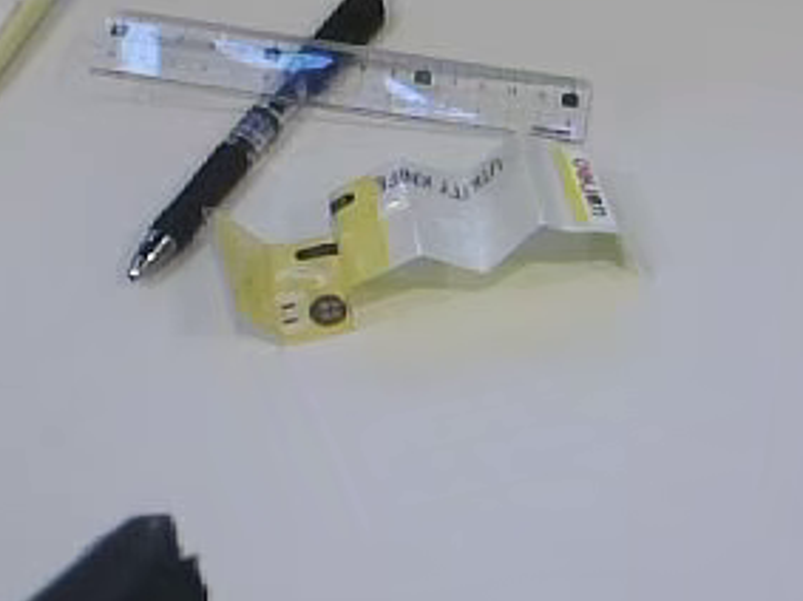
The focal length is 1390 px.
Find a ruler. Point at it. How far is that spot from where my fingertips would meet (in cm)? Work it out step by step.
Where the fingertips would meet: pixel (562, 550), depth ≈ 12.1 cm
Ruler: pixel (194, 55), depth ≈ 46.7 cm
Ahead = object depth - fingertip depth = 46.7 - 12.1 = 34.6 cm
Right of the fingertips ≈ -12.7 cm
Down from the fingertips ≈ -9.4 cm
Total distance = √(ahead² + right² + down²) = √(34.6² + (-12.7)² + (-9.4)²) = 38.0 cm
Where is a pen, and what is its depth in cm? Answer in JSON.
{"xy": [353, 26], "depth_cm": 47.7}
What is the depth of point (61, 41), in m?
0.484
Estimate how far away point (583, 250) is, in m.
0.411
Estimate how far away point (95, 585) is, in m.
0.101
